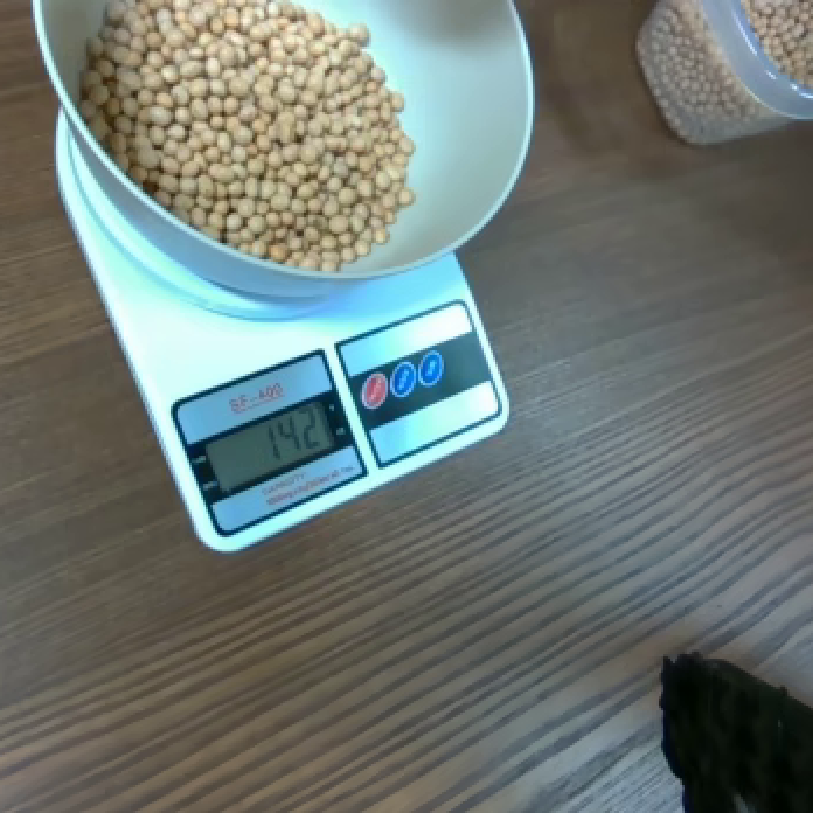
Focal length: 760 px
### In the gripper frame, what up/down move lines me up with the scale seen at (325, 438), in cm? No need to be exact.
The up/down offset of the scale seen at (325, 438) from the tool axis, in the end effector's frame, is 7 centimetres down.

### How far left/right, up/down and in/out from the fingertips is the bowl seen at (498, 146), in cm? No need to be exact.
Shift 6 centimetres right, 4 centimetres up and 22 centimetres forward.

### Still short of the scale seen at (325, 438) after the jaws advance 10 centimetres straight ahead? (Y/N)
Y

